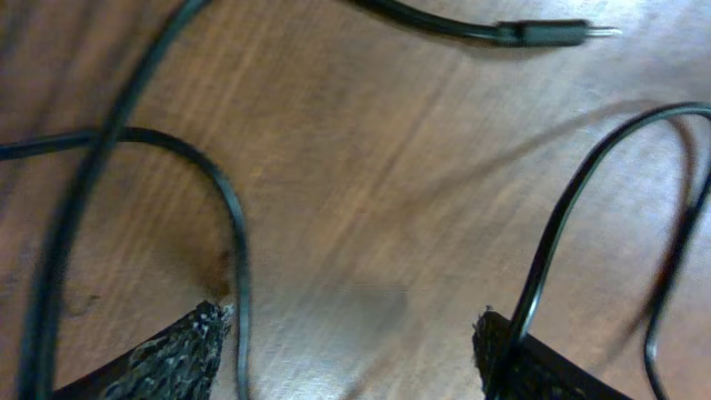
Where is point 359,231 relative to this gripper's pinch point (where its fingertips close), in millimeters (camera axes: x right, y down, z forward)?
(2, -25, 11)

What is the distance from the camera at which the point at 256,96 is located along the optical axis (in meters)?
0.09

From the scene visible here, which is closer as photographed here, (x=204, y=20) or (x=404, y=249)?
(x=204, y=20)

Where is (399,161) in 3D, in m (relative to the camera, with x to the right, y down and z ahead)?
(0.012, -0.011, 0.102)

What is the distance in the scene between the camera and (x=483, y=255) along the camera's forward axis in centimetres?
11.5

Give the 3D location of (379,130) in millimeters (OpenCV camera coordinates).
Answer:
(6, -19, 98)

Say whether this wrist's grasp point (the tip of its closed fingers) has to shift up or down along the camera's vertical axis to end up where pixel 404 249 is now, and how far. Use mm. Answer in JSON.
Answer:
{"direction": "up", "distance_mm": 19}

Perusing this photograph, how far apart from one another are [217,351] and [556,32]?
12.9 centimetres

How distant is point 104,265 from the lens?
9.8 centimetres

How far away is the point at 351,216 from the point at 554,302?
0.261 ft

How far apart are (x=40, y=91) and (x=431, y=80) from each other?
0.10 metres

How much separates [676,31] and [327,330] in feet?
0.44

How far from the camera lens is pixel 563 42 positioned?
98mm

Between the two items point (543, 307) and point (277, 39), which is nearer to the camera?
point (277, 39)

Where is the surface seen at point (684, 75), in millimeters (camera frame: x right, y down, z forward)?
(98, -37, 107)

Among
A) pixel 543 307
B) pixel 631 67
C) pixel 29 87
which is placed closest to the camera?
pixel 29 87

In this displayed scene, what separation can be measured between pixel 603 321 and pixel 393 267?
85 millimetres

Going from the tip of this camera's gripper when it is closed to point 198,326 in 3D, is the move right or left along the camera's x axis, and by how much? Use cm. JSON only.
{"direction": "left", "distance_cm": 3.6}

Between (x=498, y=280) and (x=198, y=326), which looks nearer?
(x=198, y=326)

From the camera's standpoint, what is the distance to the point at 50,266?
0.314 ft

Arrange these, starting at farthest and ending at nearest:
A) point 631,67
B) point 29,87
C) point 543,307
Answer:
1. point 543,307
2. point 631,67
3. point 29,87

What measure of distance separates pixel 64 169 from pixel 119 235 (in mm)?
21

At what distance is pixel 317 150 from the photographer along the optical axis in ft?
0.32

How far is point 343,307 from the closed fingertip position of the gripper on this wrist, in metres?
0.02

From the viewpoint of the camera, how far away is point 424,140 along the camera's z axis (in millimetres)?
101

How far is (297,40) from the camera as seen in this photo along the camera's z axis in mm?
89

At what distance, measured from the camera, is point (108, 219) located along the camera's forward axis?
95mm
